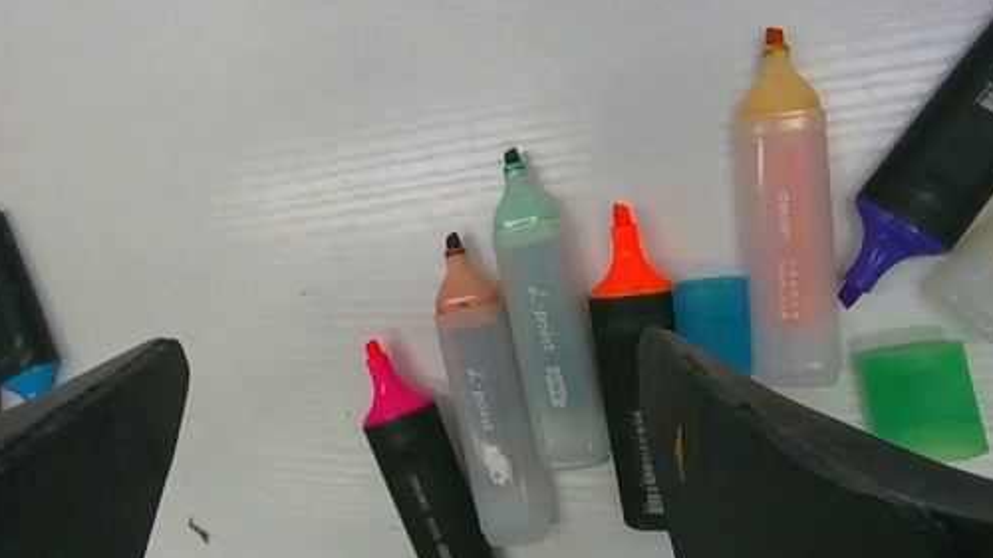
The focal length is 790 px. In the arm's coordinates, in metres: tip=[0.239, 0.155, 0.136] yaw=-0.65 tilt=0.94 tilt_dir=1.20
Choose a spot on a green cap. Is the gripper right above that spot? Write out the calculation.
Green cap: pixel (916, 382)
Going straight down, the gripper lands at: (539, 319)
Gap right in the image ≈ 0.104 m
Gap up in the image ≈ -0.016 m
Image right, in the arm's axes = (cos(yaw), sin(yaw)) = (cos(-0.65), sin(-0.65)) = (0.796, -0.605)
Image up, in the arm's axes = (-sin(yaw), cos(yaw)) = (0.605, 0.796)
Move = gap right × image right + gap up × image up = 0.104 × (0.796, -0.605) + (-0.016) × (0.605, 0.796) = (0.073, -0.076) m
Target = tip + move = (0.239, 0.155) + (0.073, -0.076) = (0.312, 0.079) m
Length of the move = √(0.073² + (-0.076)²) = 0.105 m
Lined up (within 0.02 m)? 0.105 ≥ 0.02, so no
